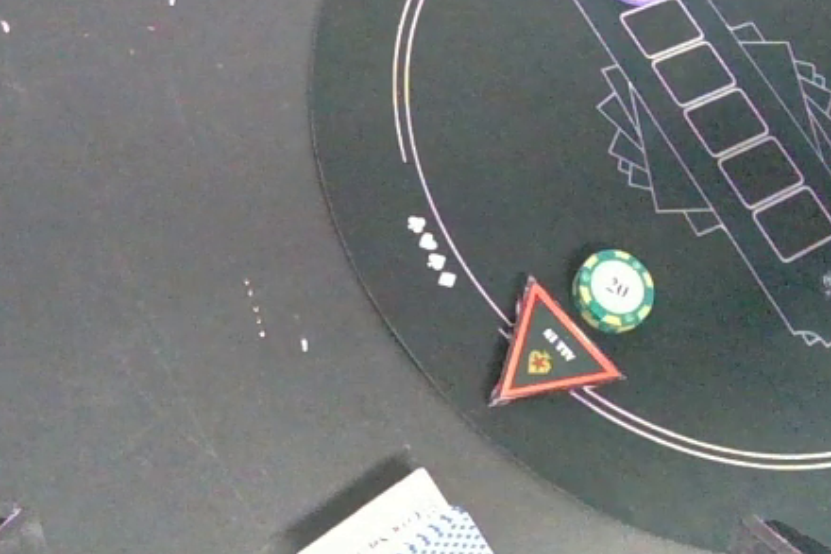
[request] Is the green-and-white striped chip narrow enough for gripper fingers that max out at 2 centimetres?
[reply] no
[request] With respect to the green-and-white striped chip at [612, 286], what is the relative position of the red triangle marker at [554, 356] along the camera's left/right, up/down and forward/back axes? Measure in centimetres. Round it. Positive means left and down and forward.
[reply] [+3, +3, -1]
